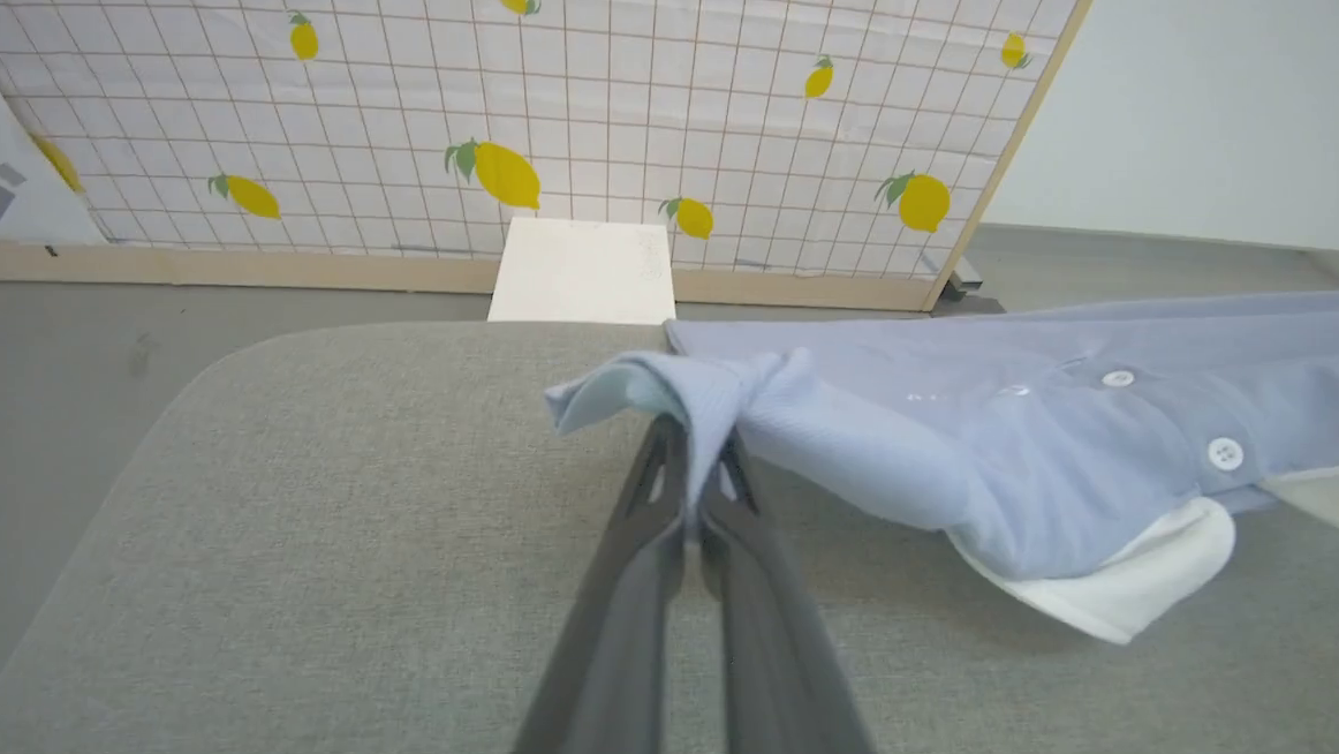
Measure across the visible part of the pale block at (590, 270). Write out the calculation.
Real span ≈ 21.3 cm
Edge pixels: (499, 268), (671, 273)
Apparent span = √((671 - 499)² + (273 - 268)²) = 172 px
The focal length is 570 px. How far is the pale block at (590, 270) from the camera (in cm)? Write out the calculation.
Distance from the camera = focal length × real span / apparent span = 570 × 21.3 / 172 = 70.6 cm
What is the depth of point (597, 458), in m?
0.265
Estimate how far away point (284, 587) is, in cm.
21.6
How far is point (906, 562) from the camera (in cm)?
23.6
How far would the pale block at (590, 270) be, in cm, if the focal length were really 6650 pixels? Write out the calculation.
Distance from the camera = focal length × real span / apparent span = 6650 × 21.3 / 172 = 823.5 cm
